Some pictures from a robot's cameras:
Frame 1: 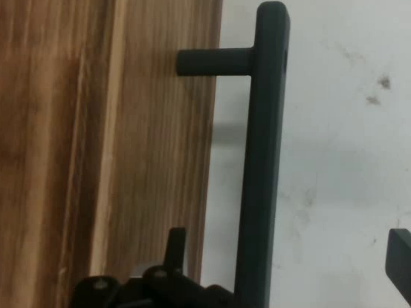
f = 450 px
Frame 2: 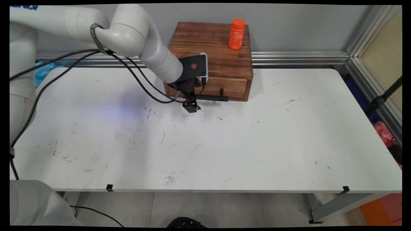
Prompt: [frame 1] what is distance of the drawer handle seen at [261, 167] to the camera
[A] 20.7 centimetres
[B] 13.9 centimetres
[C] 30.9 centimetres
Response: [A] 20.7 centimetres

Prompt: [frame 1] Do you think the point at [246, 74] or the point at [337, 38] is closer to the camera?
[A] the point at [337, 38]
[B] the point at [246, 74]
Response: [B] the point at [246, 74]

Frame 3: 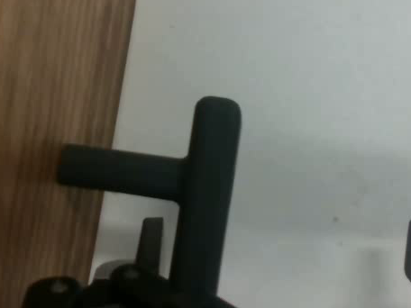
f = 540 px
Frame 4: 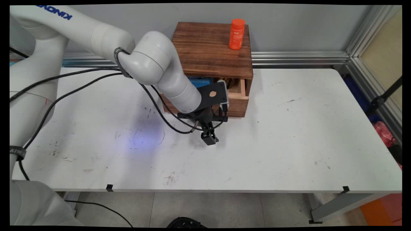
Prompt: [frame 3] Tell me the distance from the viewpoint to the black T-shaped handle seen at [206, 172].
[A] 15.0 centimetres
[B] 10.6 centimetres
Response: [A] 15.0 centimetres

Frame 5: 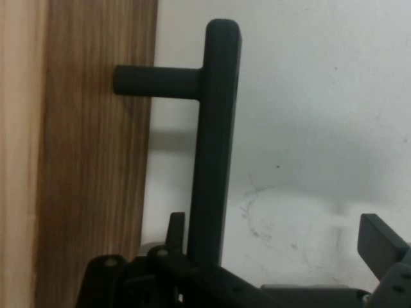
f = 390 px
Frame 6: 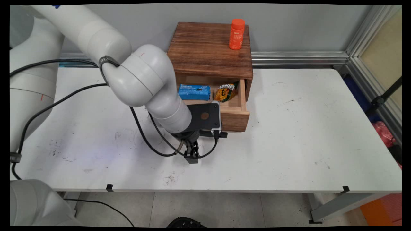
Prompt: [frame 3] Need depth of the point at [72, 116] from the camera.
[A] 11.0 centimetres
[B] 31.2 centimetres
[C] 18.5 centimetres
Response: [C] 18.5 centimetres

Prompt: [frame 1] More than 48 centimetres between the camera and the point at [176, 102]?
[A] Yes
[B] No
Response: [B] No

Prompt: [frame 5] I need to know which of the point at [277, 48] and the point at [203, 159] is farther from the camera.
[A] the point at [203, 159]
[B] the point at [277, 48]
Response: [B] the point at [277, 48]

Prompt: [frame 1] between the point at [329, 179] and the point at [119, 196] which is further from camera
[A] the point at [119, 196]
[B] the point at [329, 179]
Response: [B] the point at [329, 179]

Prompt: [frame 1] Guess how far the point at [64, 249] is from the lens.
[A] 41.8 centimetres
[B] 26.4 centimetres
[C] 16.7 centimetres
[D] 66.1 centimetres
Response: [C] 16.7 centimetres

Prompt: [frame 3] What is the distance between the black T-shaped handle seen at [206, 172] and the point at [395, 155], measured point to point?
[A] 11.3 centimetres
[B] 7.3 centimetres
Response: [A] 11.3 centimetres

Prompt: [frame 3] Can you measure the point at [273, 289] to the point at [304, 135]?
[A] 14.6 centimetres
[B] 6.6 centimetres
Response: [B] 6.6 centimetres

